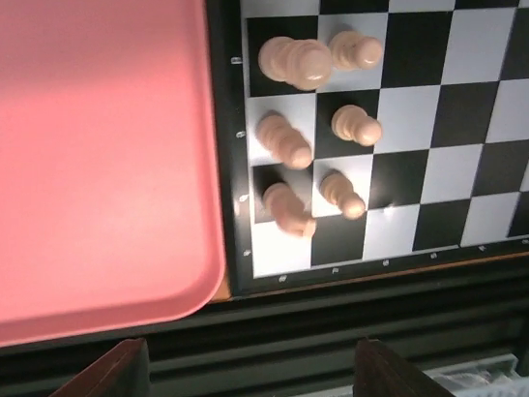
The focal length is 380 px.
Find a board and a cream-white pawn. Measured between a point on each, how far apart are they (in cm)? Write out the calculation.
Board: at (458, 183), depth ~ 20.7 cm
Cream-white pawn: at (351, 123), depth ~ 16.4 cm
Gap across the image ~ 7.4 cm
Depth gap = 20.7 - 16.4 = 4.3 cm
Total distance = sqrt(gap across the image**2 + depth gap**2) = sqrt(7.4**2 + 4.3**2) = 8.6 cm
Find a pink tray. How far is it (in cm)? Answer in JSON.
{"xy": [82, 222], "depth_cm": 19.1}
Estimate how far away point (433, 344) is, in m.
0.288
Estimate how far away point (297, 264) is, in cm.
21.2
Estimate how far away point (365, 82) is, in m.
0.173
